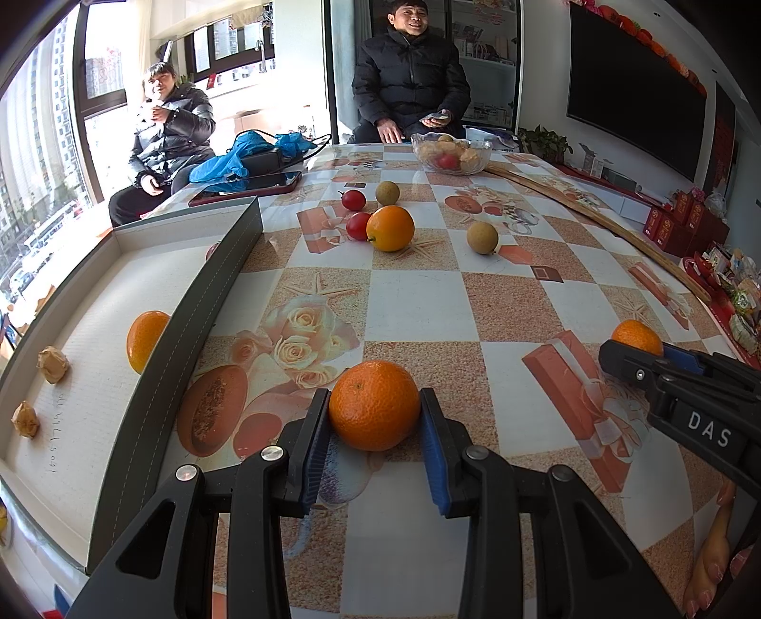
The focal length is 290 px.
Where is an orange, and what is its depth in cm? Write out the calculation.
Position in the image: (374, 409)
Endpoints: (328, 405), (420, 405)
Span in the image = 420 - 328 = 92 px
Real span ≈ 3.4 cm
Depth = focal length × real span / span in the image = 290 × 3.4 / 92 = 10.7 cm
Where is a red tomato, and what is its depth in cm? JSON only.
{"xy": [357, 222], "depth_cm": 22.1}
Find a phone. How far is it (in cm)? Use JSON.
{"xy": [270, 183], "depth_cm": 34.7}
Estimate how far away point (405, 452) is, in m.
0.112
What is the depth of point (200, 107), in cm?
90.7
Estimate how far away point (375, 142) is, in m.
1.046
